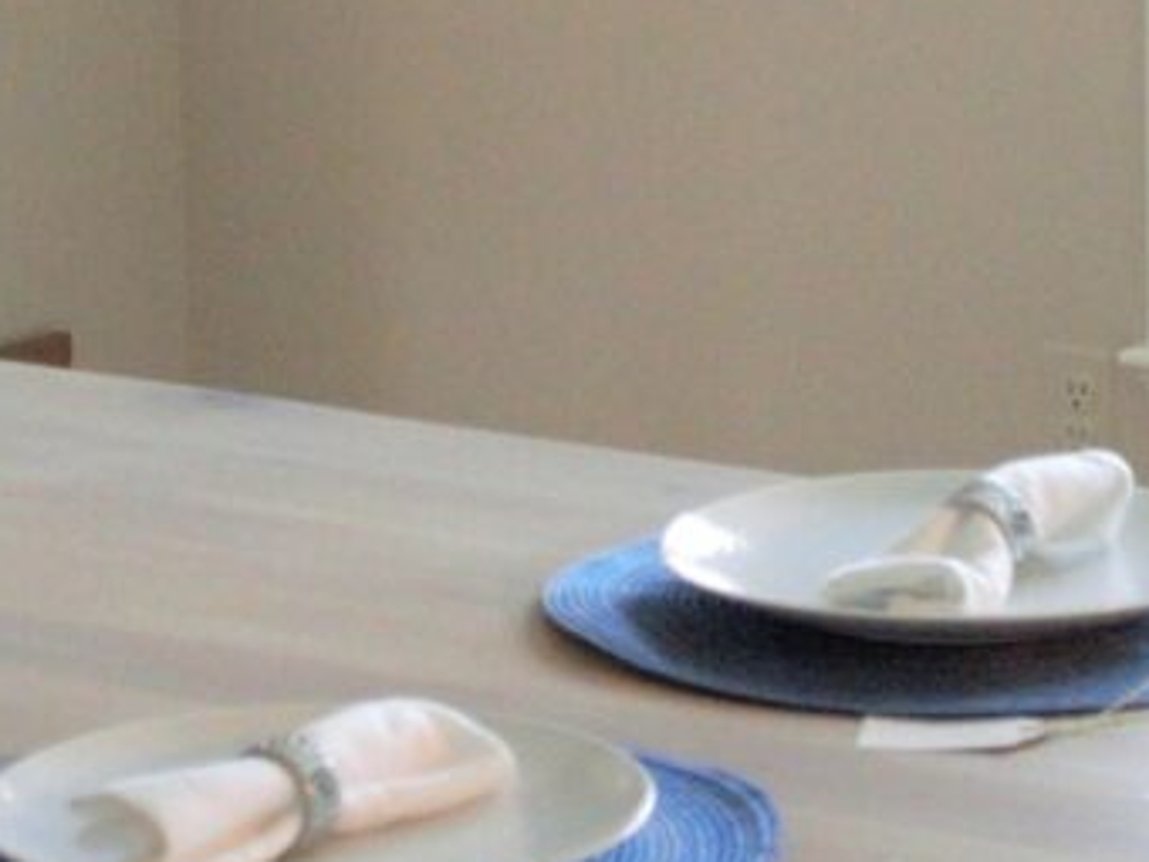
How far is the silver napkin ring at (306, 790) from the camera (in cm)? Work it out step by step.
Opposite edges: (273, 740), (324, 843)
Real size ≈ 4.7 cm
Size in pixels = √((324 − 273)² + (843 − 740)²) = 115 px
Focal length ≈ 4350 px
Depth = focal length × real size ÷ size in pixels = 4350 × 4.7 ÷ 115 = 177.8 cm
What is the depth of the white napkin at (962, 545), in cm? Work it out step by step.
Opposite edges: (845, 617), (1114, 452)
Real size ≈ 15.2 cm
Size in pixels = √((1114 − 845)² + (617 − 452)²) = 316 px
Depth = focal length × real size ÷ size in pixels = 4350 × 15.2 ÷ 316 = 209.2 cm
